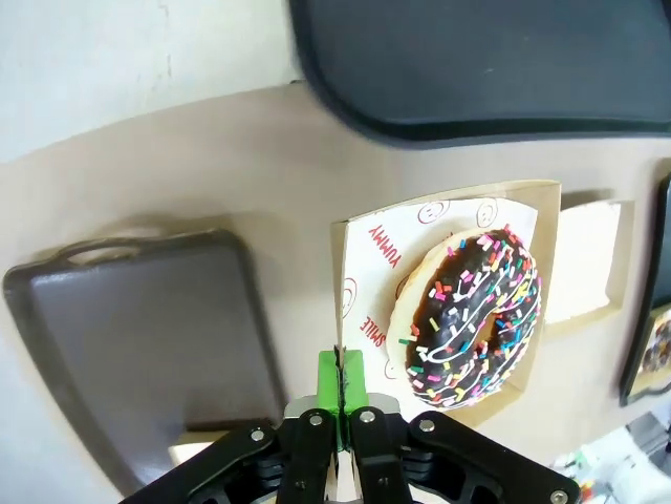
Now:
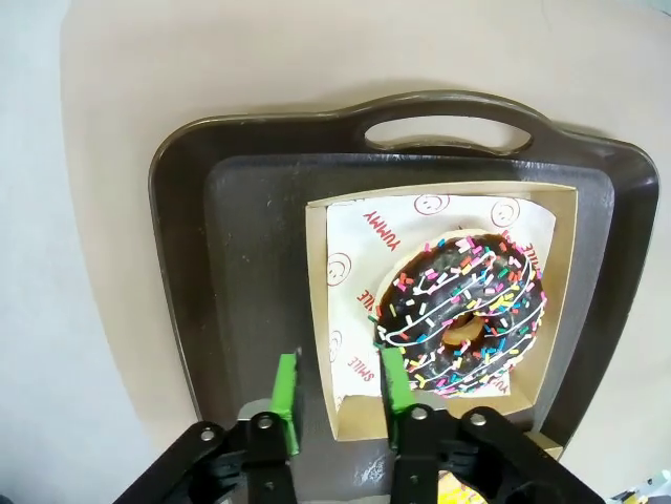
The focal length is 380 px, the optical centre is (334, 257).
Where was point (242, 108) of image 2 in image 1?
[30, 256]
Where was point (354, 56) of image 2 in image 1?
[61, 222]
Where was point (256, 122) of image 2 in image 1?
[28, 268]
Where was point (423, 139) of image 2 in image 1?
[99, 257]
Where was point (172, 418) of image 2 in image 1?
[57, 417]
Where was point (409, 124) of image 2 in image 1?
[90, 252]
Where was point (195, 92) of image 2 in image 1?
[13, 251]
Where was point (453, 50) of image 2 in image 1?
[100, 205]
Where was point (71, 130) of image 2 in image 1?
out of view
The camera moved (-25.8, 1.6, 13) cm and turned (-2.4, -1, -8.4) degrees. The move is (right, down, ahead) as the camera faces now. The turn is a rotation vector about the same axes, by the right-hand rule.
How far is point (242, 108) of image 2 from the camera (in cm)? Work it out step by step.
Same point in image 1: (30, 256)
Lens distortion: too large to triangulate
Estimated depth: about 17.8 cm
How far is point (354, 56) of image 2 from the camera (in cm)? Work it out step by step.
Same point in image 1: (61, 222)
Lens distortion: too large to triangulate
Estimated depth: about 16.9 cm
